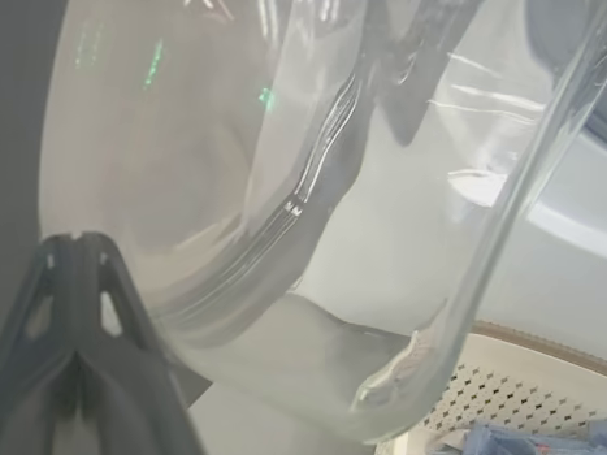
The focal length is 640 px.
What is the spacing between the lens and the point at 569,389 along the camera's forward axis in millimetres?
650

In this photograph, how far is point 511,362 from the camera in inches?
25.31

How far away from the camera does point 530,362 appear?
0.642 meters

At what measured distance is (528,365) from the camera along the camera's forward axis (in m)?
0.645

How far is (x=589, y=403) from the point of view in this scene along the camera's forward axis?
65.3 centimetres
